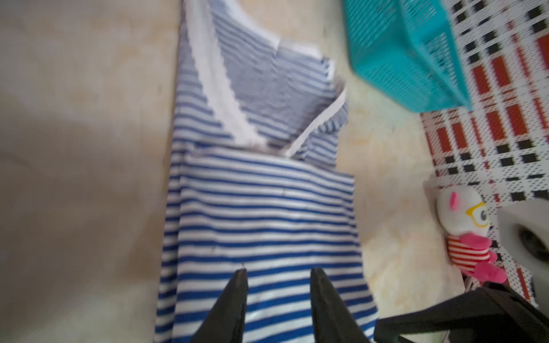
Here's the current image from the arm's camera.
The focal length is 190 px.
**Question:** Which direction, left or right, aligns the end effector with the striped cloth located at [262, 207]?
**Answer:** left

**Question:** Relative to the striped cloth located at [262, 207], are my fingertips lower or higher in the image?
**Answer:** lower

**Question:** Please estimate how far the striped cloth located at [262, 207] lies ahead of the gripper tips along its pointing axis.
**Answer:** roughly 7.6 cm

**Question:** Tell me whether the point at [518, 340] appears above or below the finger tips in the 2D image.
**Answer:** below

